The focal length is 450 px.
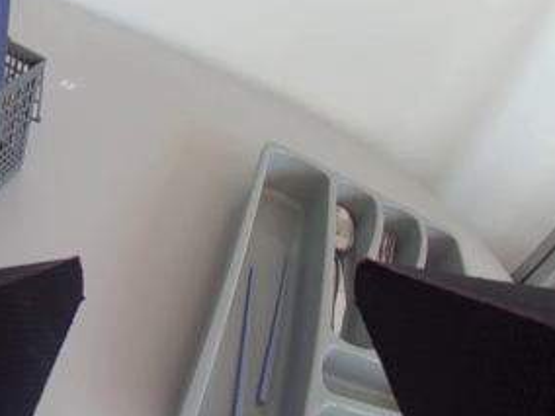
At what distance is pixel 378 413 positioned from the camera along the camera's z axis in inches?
12.08

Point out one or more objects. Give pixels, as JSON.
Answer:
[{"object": "organizer", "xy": [210, 383]}]

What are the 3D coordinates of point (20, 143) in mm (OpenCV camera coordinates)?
(-227, -53, 344)

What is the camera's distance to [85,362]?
280mm

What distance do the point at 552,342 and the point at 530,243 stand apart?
104.0 centimetres

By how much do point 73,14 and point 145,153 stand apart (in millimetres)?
393

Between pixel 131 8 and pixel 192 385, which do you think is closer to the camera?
pixel 192 385

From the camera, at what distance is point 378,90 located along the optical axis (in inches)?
30.11

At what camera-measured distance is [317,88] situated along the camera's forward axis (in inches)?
30.46

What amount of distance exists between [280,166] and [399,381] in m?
0.425

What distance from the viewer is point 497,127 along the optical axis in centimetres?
77.8

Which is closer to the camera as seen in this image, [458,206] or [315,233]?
[315,233]

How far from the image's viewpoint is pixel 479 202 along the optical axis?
0.874 m

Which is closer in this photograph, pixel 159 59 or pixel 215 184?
pixel 215 184

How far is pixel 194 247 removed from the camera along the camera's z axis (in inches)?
16.34

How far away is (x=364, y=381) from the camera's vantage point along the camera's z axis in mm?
346

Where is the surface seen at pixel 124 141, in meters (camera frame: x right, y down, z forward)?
(-0.174, -0.074, 0.482)

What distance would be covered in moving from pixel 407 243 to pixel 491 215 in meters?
0.477
